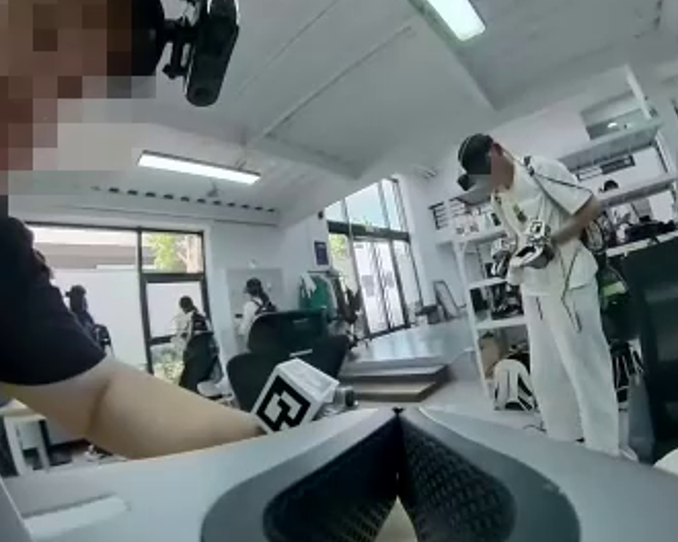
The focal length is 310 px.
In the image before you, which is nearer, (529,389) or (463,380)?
(529,389)

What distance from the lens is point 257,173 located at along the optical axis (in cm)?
314.6

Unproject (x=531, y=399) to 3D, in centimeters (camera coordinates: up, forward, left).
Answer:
(-93.4, 183.4, -132.1)

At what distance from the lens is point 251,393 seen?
1.12m

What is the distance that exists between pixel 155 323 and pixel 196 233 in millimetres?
1444

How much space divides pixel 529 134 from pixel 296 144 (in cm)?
617.6

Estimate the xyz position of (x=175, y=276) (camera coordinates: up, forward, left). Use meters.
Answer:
(-0.083, 4.332, 2.349)

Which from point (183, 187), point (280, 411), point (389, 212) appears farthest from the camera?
point (389, 212)

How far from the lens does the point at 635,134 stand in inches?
61.46

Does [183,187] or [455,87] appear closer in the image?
[455,87]

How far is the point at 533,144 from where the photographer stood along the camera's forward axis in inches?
248.76

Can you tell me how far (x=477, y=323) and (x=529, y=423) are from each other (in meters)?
0.94

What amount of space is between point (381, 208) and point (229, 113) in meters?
3.51

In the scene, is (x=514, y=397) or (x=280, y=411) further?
(x=514, y=397)

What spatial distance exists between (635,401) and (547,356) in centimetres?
92.7

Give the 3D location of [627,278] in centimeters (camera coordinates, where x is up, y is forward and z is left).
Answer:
(-2.7, 61.6, -77.0)

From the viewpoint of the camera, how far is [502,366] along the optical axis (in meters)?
2.04

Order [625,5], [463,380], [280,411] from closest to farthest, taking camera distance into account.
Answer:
[280,411], [625,5], [463,380]

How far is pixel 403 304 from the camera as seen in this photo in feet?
19.08

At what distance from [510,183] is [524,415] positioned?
1.66 m

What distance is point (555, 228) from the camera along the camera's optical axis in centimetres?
105.4

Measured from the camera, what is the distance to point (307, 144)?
11.002 ft

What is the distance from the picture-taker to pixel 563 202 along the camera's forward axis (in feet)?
3.31
